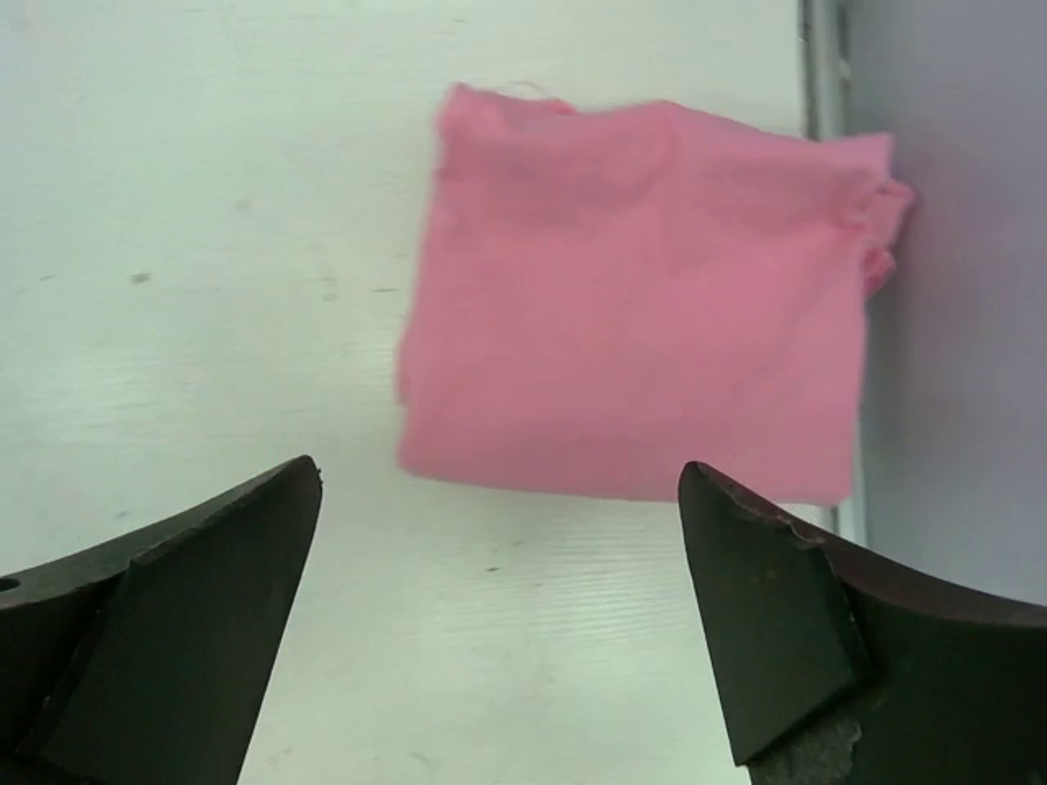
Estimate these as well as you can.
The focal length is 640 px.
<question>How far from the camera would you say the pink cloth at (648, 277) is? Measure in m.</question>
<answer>0.361 m</answer>
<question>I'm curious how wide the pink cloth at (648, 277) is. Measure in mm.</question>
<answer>253 mm</answer>
